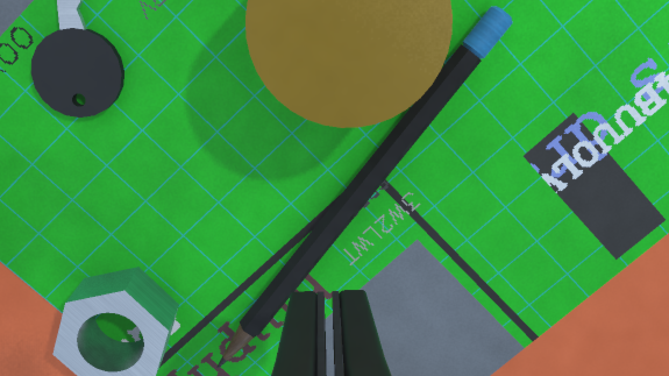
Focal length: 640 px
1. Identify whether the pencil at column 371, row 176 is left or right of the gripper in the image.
Right, as far as I can tell.
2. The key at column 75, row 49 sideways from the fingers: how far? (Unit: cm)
Probably 7.4 cm left.
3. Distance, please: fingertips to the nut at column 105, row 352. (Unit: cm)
Around 9.2 cm to the nut at column 105, row 352.
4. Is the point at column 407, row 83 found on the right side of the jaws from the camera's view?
Yes.
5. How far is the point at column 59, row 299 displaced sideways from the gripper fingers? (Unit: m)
For the point at column 59, row 299: 0.088 m left.
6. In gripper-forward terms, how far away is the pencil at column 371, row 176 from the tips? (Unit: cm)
Approx. 4.7 cm.
